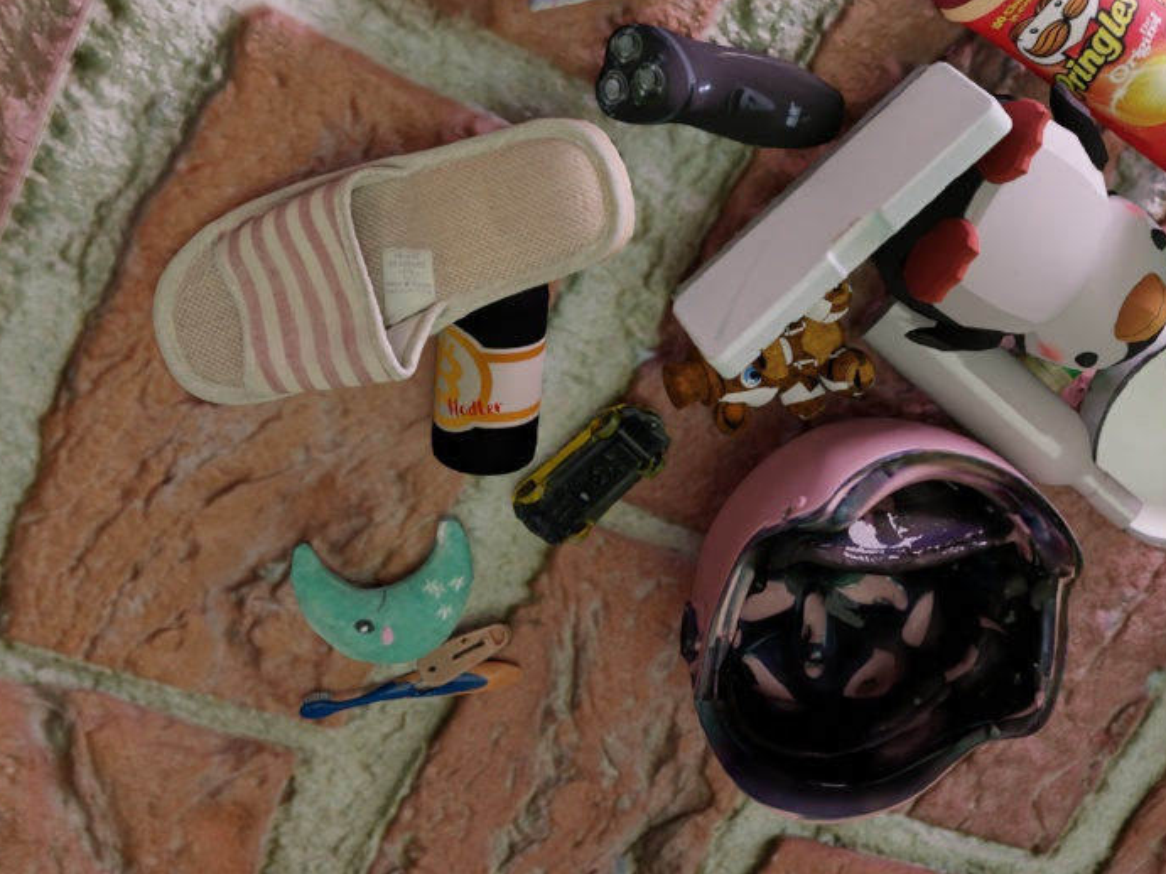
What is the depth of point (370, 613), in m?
0.900
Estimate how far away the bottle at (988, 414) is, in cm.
92.3
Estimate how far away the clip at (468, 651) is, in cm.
94.1
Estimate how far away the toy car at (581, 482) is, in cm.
91.8
